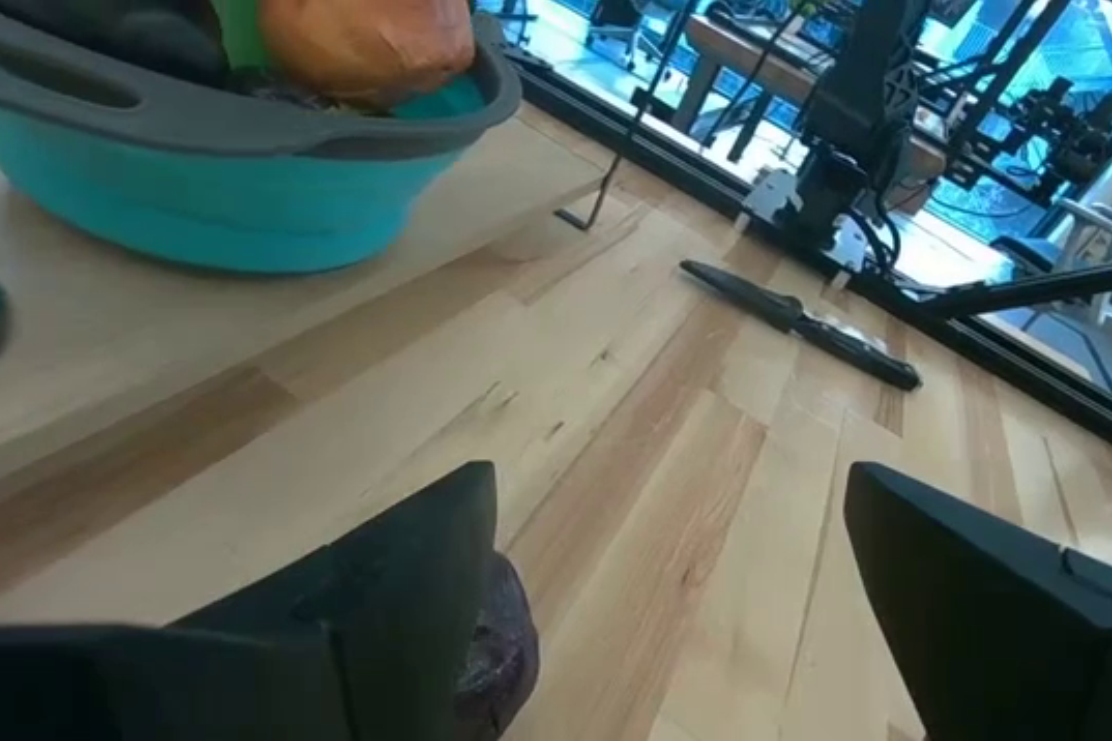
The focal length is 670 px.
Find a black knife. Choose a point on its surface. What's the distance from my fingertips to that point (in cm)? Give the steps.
Where the fingertips would meet: at (685, 493), depth ≈ 11.0 cm
Black knife: at (777, 307), depth ≈ 50.7 cm
Ahead = object depth - fingertip depth = 50.7 - 11.0 = 39.7 cm
Right of the fingertips ≈ 10.6 cm
Down from the fingertips ≈ -7.1 cm
Total distance = √(ahead² + right² + down²) = √(39.7² + 10.6² + (-7.1)²) = 41.7 cm
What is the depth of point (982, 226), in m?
3.187
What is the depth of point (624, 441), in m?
0.333
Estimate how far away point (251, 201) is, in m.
0.210
